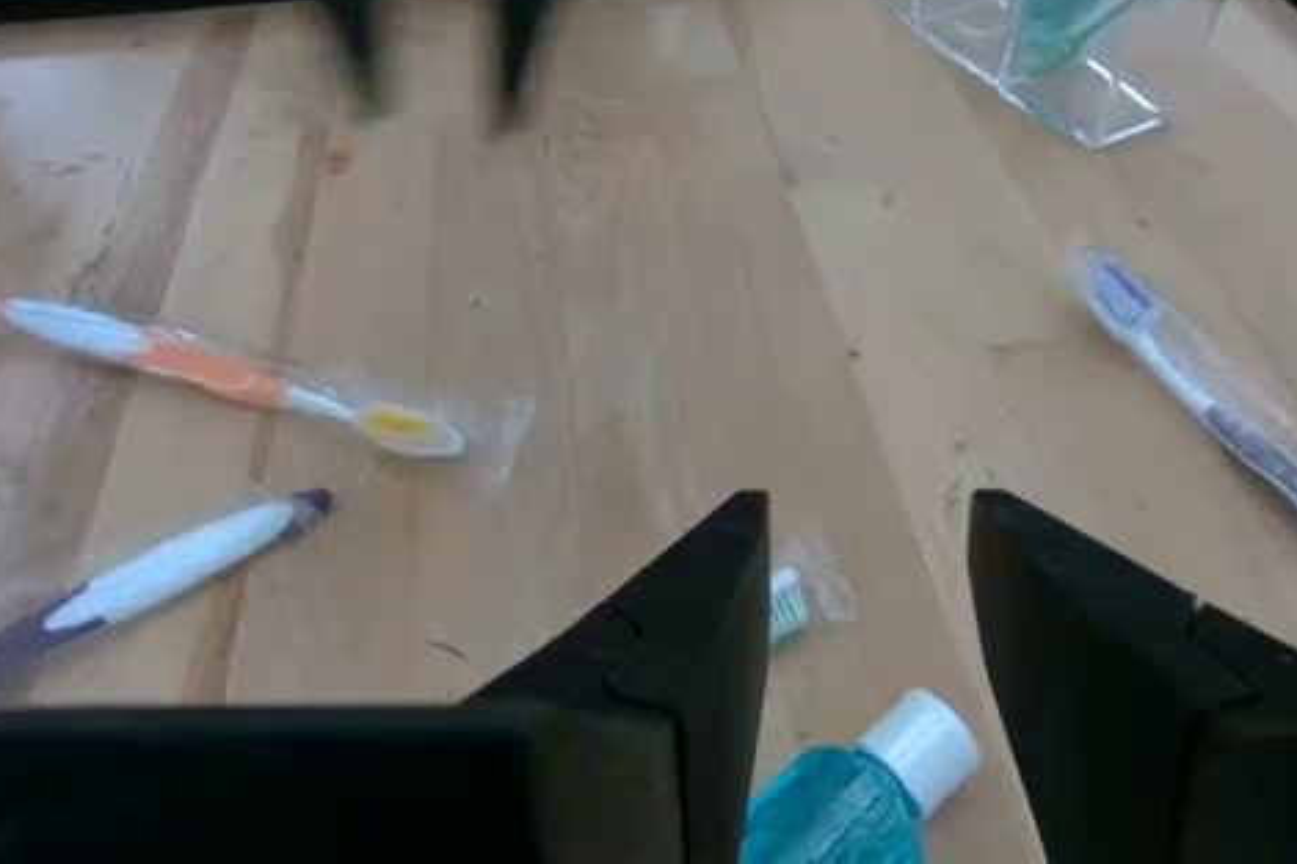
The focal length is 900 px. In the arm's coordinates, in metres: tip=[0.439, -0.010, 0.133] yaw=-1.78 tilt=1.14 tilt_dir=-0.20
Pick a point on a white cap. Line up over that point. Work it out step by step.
White cap: at (923, 741)
Spot straight below the gripper: (844, 832)
Gap right in the picture: about 0.019 m
Gap up in the picture: about 0.018 m
Picture right, in the arm's axes = (cos(yaw), sin(yaw)) = (cos(-1.78), sin(-1.78)) = (-0.208, -0.978)
Picture up, in the arm's axes = (-sin(yaw), cos(yaw)) = (0.978, -0.208)
Move = gap right * picture right + gap up * picture up = 0.019 * (-0.208, -0.978) + 0.018 * (0.978, -0.208) = (0.014, -0.022) m
Goal = tip + move = (0.439, -0.010) + (0.014, -0.022) = (0.453, -0.032) m
Length of the move = sqrt(0.014^2 + (-0.022)^2) = 0.026 m
Lined up before the move (within 0.02 m)? 0.026 >= 0.02, so no
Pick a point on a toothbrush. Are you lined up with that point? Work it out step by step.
Toothbrush: at (161, 351)
Spot straight below the gripper: (844, 832)
Gap right in the picture: about -0.219 m
Gap up in the picture: about 0.146 m
Picture right, in the arm's axes = (cos(yaw), sin(yaw)) = (cos(-1.78), sin(-1.78)) = (-0.208, -0.978)
Picture up, in the arm's axes = (-sin(yaw), cos(yaw)) = (0.978, -0.208)
Move = gap right * picture right + gap up * picture up = -0.219 * (-0.208, -0.978) + 0.146 * (0.978, -0.208) = (0.188, 0.184) m
Goal = tip + move = (0.439, -0.010) + (0.188, 0.184) = (0.627, 0.174) m
Length of the move = sqrt(0.188^2 + 0.184^2) = 0.263 m
Lined up (within 0.02 m)? 0.263 >= 0.02, so no
